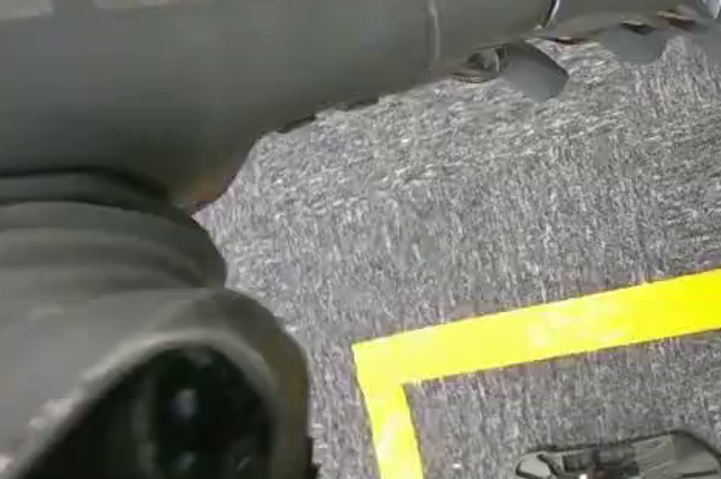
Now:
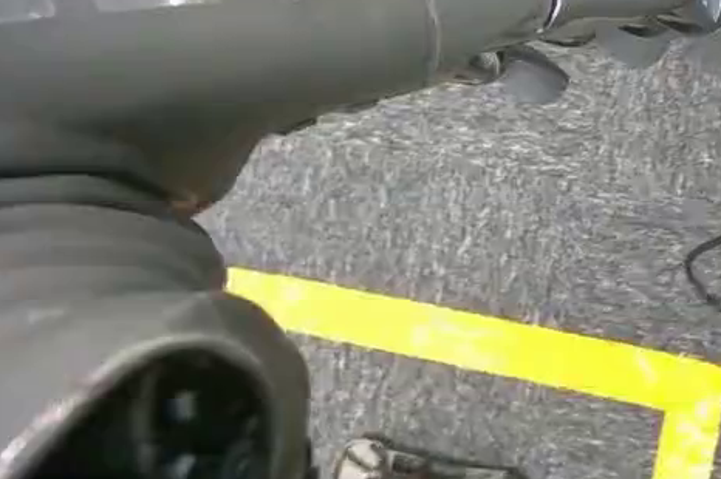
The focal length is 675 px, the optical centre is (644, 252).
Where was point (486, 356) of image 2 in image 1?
[609, 331]
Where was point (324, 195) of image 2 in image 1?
[406, 244]
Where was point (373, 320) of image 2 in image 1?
[494, 340]
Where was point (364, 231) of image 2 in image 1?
[453, 261]
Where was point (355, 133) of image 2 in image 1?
[410, 175]
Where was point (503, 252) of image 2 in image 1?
[585, 227]
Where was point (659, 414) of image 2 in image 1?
out of view
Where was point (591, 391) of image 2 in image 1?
out of view
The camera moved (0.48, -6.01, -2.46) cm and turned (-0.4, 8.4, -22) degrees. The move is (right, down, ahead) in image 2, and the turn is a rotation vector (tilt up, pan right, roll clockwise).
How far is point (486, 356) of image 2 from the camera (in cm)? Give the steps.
Match in image 1: (609, 331)
Lens distortion: small
Corrected for the turn = (609, 331) rotated by (0.4, -8.4, 22) degrees = (484, 290)
Disparity in y = 290 - 356 = -66 px
Pixels from centre = 290 - 252 = 38 px
Depth = (focal length × move down - pixels from centre × move ahead) / disparity = (675 × (-6.01) - 38 × (-2.46)) / (-66) = (-4056.75 - (-93.48)) / (-66) = -3963.27 / (-66) = 60.0 cm
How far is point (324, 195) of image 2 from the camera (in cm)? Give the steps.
Match in image 1: (406, 244)
Lens distortion: small
Corrected for the turn = (406, 244) rotated by (0.4, -8.4, 22) degrees = (313, 125)
Disparity in y = 125 - 195 = -70 px
Pixels from centre = 125 - 252 = -127 px
Depth = (focal length × move down - pixels from centre × move ahead) / disparity = (675 × (-6.01) - (-127) × (-2.46)) / (-70) = (-4056.75 - 312.42) / (-70) = -4369.17 / (-70) = 62.4 cm
